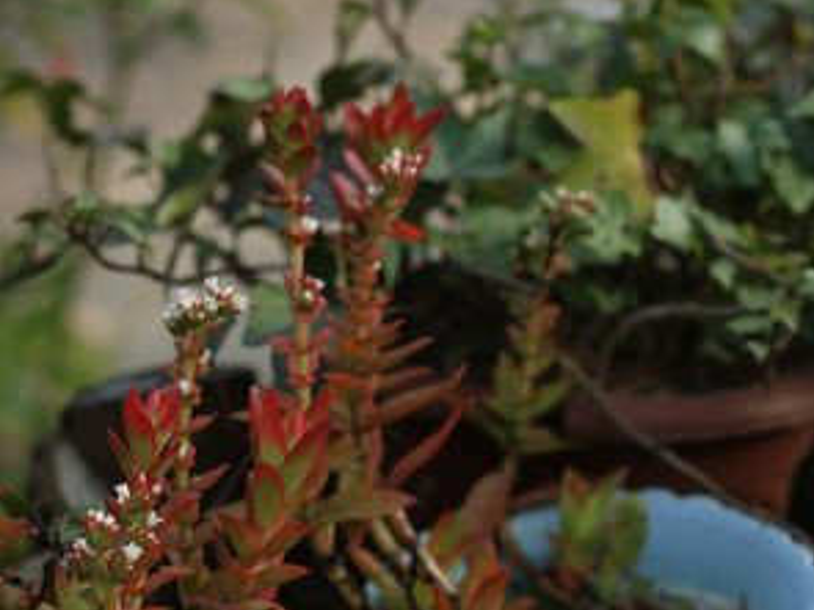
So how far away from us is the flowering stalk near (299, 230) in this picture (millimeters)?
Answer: 931 millimeters.
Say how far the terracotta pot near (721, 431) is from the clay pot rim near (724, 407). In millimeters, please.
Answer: 12 millimeters.
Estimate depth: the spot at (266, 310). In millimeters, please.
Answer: 1035 millimeters.
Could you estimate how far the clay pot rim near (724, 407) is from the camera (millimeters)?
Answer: 1165 millimeters.
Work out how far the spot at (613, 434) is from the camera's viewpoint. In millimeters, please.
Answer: 1155 millimeters.
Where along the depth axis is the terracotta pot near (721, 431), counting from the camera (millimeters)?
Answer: 1164 millimeters.
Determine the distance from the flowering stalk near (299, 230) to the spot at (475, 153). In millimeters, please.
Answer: 244 millimeters.
